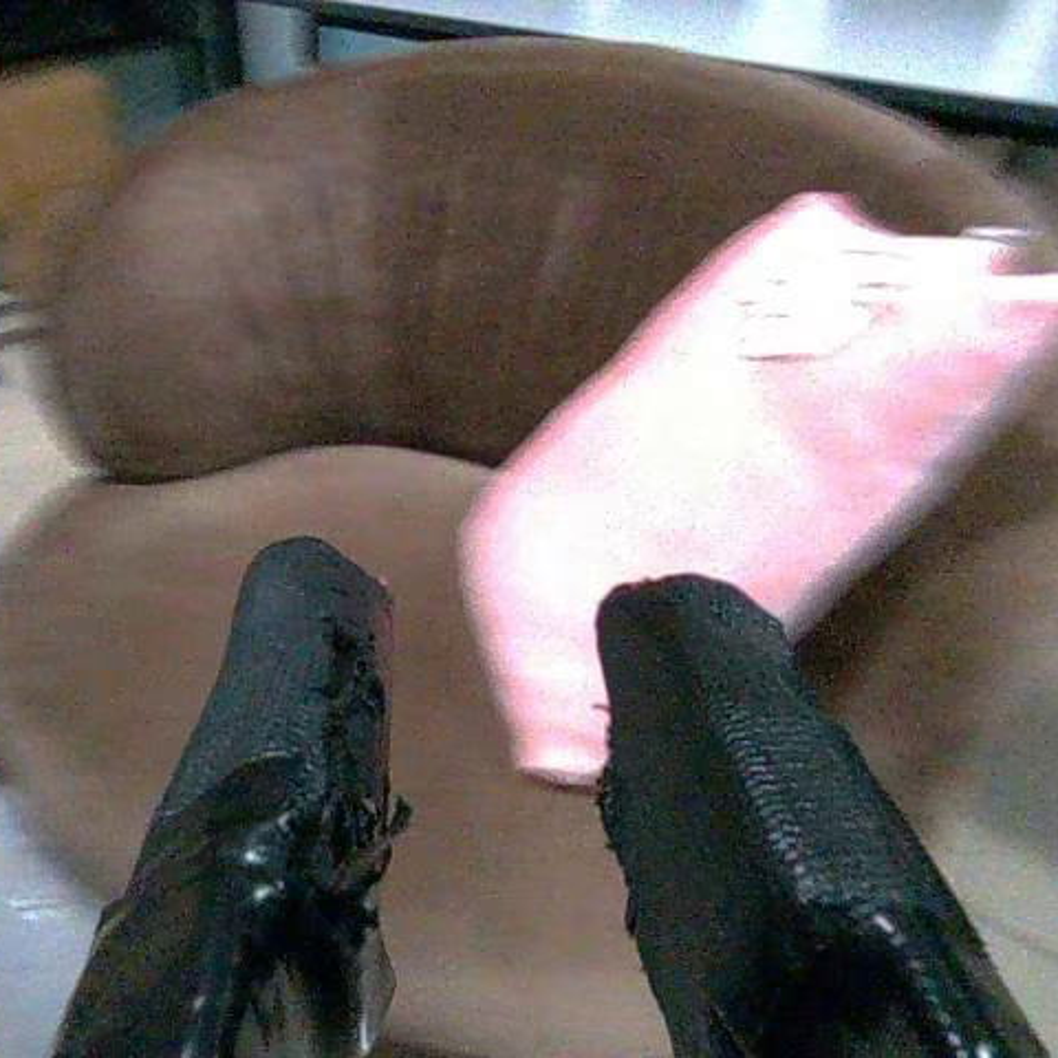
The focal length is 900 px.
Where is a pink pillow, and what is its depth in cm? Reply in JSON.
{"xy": [816, 384], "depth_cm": 47.0}
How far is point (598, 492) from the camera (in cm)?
55.4
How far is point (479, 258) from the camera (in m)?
0.817
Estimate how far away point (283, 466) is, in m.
0.888
